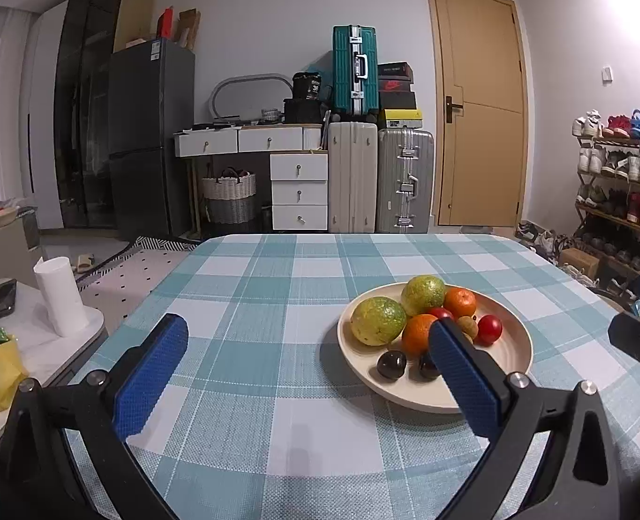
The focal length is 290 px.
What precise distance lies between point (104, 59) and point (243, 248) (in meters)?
2.280

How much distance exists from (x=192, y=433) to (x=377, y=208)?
169.1 centimetres

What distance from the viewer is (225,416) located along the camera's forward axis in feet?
0.625

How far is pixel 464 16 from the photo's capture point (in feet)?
4.965

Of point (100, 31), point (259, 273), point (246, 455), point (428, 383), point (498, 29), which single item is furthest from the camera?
point (498, 29)

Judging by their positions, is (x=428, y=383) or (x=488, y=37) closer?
(x=428, y=383)

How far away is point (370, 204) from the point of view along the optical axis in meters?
1.705

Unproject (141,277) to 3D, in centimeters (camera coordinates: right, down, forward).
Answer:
(-93.7, 11.4, 131.2)

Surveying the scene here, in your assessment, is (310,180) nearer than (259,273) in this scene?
No

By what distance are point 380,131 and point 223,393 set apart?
5.481ft

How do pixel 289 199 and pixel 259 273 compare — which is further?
pixel 289 199

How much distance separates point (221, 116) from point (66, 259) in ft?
6.256

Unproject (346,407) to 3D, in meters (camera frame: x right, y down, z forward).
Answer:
(0.022, 0.117, 0.205)

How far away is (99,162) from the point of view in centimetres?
167.4

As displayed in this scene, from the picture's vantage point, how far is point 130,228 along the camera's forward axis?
175.2 cm

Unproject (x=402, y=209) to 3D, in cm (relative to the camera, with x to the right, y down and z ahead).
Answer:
(50.4, -29.9, 169.0)

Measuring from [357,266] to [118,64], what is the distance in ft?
7.118

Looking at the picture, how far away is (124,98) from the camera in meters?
1.400

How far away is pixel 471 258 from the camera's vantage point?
480mm

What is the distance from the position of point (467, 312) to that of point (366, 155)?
147.1 cm

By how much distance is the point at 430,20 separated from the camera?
5.150 feet

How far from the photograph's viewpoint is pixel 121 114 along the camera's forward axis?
1444mm

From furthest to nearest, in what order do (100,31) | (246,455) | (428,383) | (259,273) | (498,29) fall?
(498,29) → (100,31) → (259,273) → (428,383) → (246,455)
